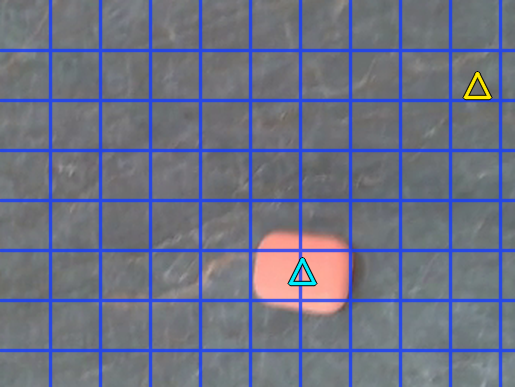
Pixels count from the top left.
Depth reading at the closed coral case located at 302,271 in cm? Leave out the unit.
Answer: 34.5
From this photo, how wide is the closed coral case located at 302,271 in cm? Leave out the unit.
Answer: 5.7
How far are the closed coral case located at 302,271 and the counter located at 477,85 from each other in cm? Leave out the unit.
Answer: 14.3
